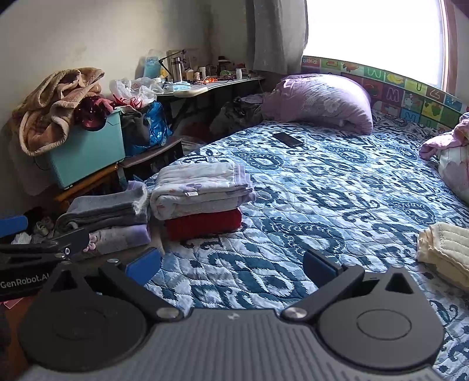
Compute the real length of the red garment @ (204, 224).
~0.178 meters
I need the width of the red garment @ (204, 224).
~0.053 meters
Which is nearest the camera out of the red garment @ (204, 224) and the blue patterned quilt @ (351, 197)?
the red garment
